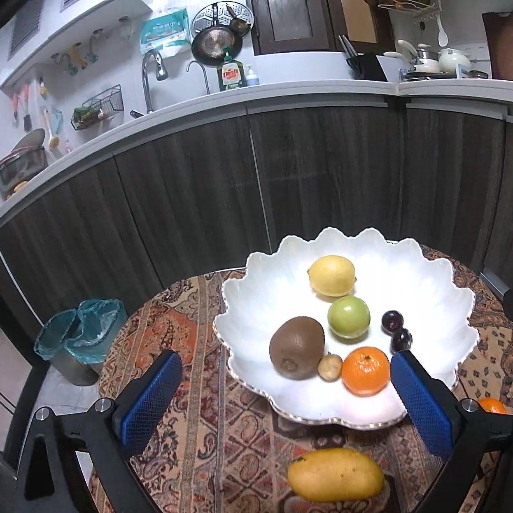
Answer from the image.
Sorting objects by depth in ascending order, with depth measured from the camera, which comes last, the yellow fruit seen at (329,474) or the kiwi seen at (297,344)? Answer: the kiwi
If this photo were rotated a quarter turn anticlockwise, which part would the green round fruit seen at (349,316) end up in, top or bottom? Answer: top
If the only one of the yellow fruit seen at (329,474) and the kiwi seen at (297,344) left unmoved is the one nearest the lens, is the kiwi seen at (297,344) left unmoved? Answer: no
